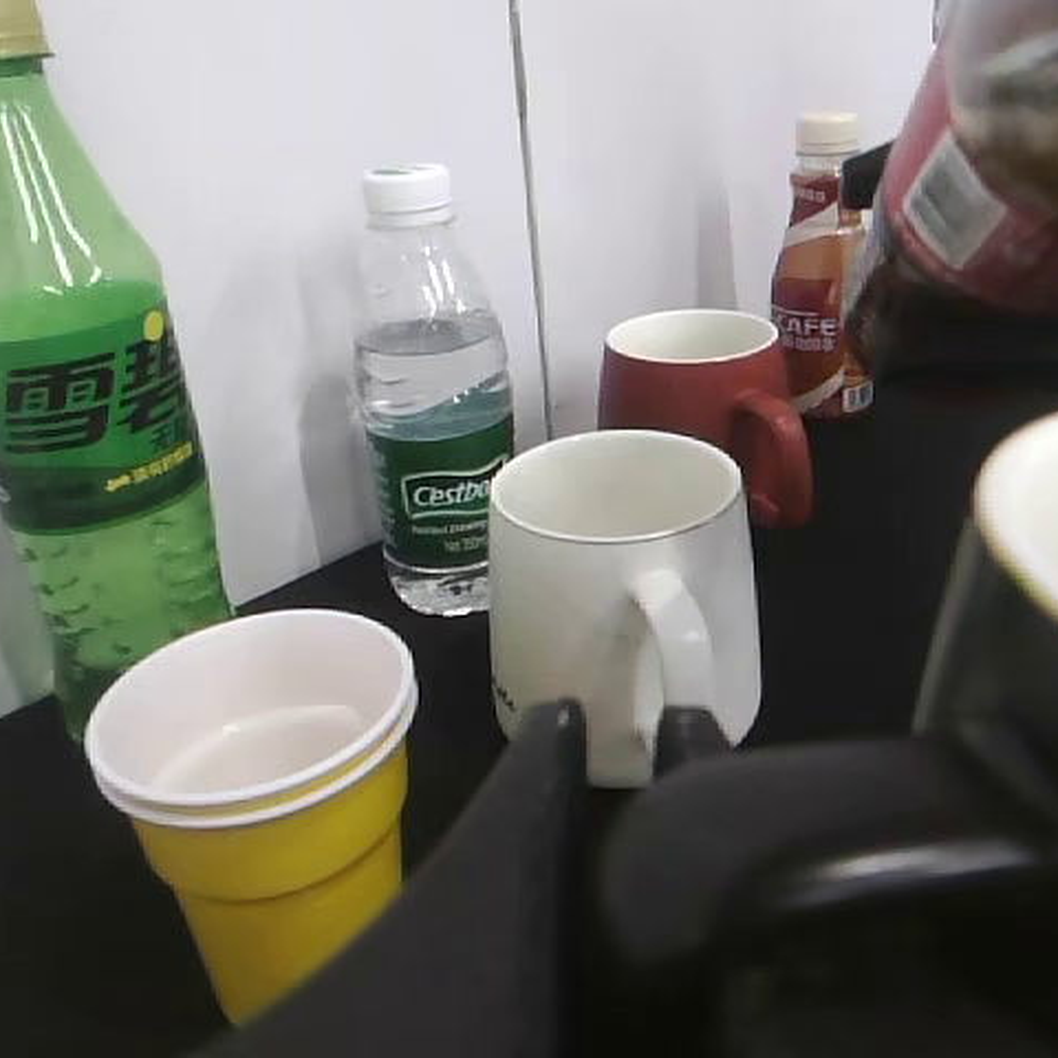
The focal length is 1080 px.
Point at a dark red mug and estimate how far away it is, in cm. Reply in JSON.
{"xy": [704, 400], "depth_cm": 45.3}
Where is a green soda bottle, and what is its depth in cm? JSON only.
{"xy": [65, 375], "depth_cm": 29.8}
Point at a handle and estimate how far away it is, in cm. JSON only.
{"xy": [838, 871], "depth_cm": 7.0}
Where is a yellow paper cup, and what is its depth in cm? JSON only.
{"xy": [274, 814], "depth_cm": 22.4}
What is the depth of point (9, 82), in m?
0.287
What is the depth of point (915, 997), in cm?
6.6
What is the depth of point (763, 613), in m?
0.417
